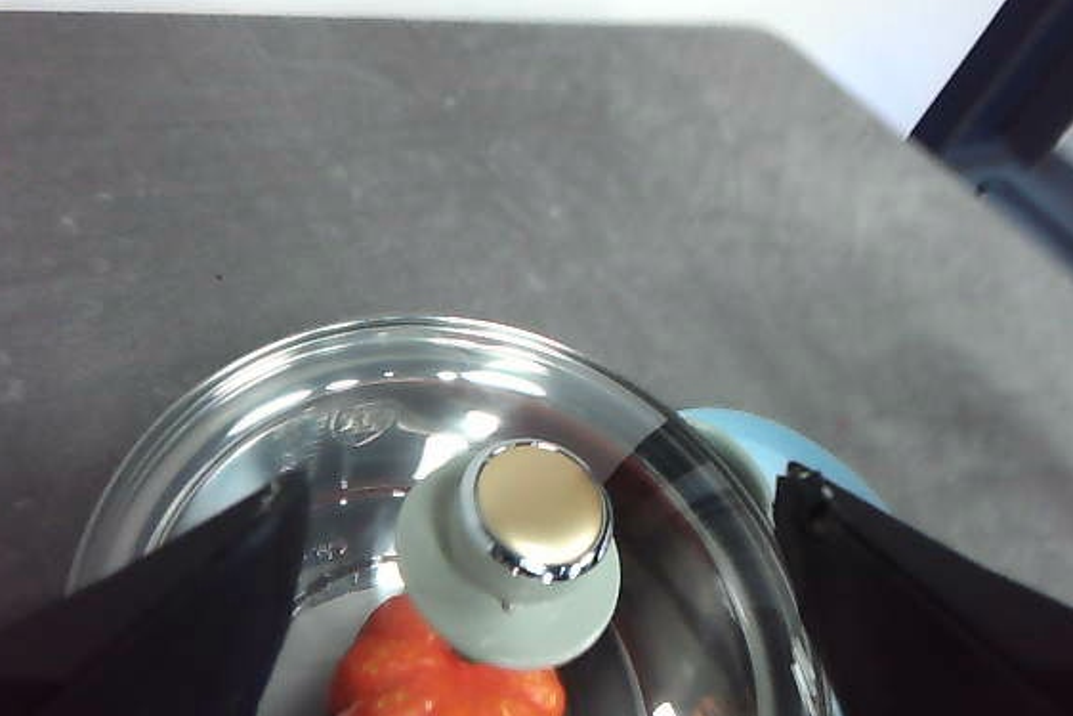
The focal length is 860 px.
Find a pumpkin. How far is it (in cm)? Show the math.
Location: (445, 709)
Endpoints: (331, 686), (560, 686)
Apparent size = 560 - 331 = 229 px
Real size ~ 7.9 cm
Depth = focal length * real size / apparent size = 860 * 7.9 / 229 = 29.7 cm
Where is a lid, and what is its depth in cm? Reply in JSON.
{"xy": [438, 512], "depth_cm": 24.9}
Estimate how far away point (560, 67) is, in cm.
83.8
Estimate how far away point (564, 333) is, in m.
0.584
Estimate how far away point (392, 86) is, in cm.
72.0
